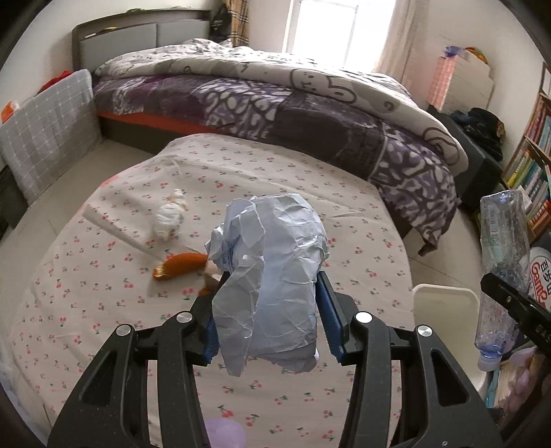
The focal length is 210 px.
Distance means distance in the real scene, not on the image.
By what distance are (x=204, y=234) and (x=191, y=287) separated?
82mm

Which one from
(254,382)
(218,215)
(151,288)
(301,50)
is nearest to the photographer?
(254,382)

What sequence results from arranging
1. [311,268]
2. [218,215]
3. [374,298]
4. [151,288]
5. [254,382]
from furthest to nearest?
1. [218,215]
2. [374,298]
3. [151,288]
4. [254,382]
5. [311,268]

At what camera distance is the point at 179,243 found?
0.279 metres

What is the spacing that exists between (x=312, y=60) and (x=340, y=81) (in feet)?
3.446

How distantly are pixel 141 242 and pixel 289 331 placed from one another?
27.3 centimetres

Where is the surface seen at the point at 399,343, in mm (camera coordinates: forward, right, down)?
(63, 49, 46)

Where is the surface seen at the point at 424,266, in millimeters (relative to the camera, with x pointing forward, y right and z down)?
(637, 555, 151)

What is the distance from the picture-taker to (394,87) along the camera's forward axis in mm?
1018

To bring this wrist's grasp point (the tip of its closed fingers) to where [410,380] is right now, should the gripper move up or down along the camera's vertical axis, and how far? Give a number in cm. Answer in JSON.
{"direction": "down", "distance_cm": 2.2}

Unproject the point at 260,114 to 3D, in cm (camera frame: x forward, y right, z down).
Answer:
(48.8, -3.9, -28.3)

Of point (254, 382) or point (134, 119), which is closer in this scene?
point (254, 382)

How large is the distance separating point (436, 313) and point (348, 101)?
58.4 centimetres

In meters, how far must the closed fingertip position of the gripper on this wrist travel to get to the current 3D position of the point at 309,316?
0.045

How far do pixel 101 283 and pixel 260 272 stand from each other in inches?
11.08

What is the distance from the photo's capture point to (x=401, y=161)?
418mm

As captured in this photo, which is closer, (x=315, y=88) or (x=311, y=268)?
(x=311, y=268)

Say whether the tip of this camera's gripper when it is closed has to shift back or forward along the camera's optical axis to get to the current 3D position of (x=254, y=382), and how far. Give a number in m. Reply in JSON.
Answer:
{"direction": "forward", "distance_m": 0.052}

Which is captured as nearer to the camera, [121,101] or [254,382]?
[254,382]

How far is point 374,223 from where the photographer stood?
1.148 feet

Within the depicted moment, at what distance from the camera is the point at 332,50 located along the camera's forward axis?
1.729m

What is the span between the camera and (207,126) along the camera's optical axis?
0.564 metres

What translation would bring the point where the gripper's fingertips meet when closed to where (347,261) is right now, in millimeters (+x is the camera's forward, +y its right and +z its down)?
(165, 105, 18)

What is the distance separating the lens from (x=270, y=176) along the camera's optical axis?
15.12 inches

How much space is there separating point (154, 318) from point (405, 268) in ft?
1.208

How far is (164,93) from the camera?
0.555 metres

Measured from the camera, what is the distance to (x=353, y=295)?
0.262 m
